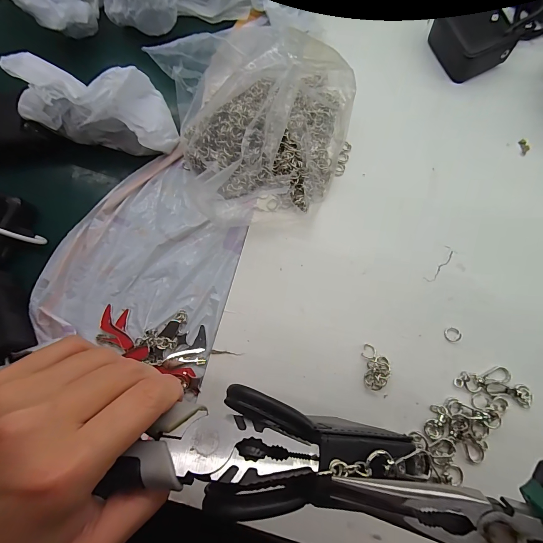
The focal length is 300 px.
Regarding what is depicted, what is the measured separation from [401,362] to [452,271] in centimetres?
9.9

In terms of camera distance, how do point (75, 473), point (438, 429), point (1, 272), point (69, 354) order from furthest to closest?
point (1, 272) > point (438, 429) > point (69, 354) > point (75, 473)

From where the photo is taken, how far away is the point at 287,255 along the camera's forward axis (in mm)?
292

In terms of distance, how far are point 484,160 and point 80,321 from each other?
1.443ft

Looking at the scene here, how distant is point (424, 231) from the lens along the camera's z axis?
11.67 inches

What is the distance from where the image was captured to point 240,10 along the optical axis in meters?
0.362

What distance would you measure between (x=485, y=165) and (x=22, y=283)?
48.3cm

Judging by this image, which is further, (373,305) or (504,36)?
(504,36)

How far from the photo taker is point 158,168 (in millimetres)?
317

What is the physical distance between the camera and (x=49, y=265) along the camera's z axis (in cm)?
28.8

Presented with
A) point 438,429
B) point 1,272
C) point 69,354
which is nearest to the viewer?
point 69,354

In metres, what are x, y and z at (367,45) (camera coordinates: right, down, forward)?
(0.113, -0.266, 0.353)

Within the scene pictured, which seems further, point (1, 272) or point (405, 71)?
point (405, 71)

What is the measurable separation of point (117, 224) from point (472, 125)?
39.9cm

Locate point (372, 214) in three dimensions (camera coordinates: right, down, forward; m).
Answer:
(0.102, -0.057, 0.303)

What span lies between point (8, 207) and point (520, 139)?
0.526 m

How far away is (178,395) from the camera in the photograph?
6.15 inches

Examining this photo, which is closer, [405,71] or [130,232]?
[130,232]

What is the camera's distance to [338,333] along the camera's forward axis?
0.273 m

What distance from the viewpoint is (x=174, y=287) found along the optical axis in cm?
28.6

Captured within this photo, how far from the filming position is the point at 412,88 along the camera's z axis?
1.140ft

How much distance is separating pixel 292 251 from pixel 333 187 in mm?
80

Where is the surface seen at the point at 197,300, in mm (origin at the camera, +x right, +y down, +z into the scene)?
(-70, 27, 284)
